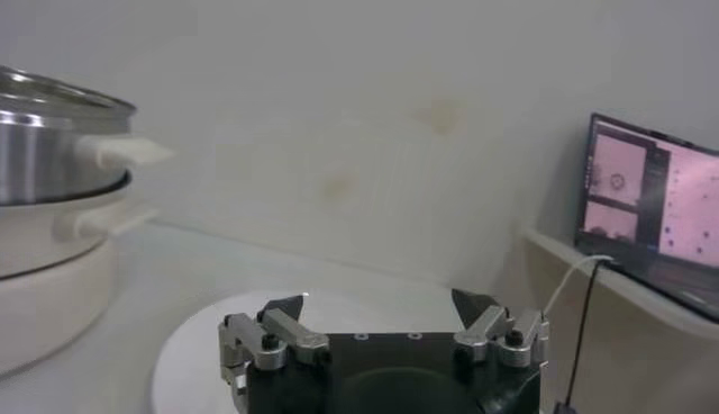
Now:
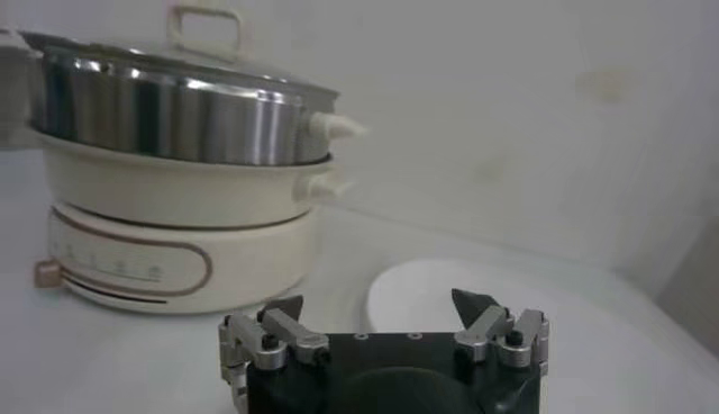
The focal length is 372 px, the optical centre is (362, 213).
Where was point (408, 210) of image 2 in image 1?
[252, 230]
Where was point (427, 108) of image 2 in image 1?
[271, 124]
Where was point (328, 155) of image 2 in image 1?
[123, 181]
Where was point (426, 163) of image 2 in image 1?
[270, 181]
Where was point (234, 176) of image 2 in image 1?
out of view
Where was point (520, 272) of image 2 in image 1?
[358, 294]
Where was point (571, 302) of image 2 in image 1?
[396, 325]
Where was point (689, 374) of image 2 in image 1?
hidden
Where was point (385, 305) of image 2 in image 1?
[188, 355]
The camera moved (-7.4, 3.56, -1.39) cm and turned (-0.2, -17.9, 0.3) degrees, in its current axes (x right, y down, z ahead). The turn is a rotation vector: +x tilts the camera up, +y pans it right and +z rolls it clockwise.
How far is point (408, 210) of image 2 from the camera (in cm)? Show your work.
In image 1: (252, 230)
Lens distortion: small
Without the rotation = (252, 230) rotated by (0.2, 17.9, -0.3) degrees = (371, 228)
Parallax in x = 371 − 408 = -37 px
Pixels from centre = 371 − 362 = 9 px
Depth = (focal length × move right − pixels from centre × move ahead) / parallax = (372 × (-7.4) − 9 × (-1.39)) / (-37) = (-2752.8 − (-12.51)) / (-37) = -2740.29 / (-37) = 74.1 cm
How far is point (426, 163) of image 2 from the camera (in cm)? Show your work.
In image 1: (270, 181)
Lens distortion: small
Without the rotation = (270, 181) rotated by (0.2, 17.9, -0.3) degrees = (388, 181)
Parallax in x = 388 − 426 = -38 px
Pixels from centre = 388 − 362 = 26 px
Depth = (focal length × move right − pixels from centre × move ahead) / parallax = (372 × (-7.4) − 26 × (-1.39)) / (-38) = (-2752.8 − (-36.14)) / (-38) = -2716.66 / (-38) = 71.5 cm
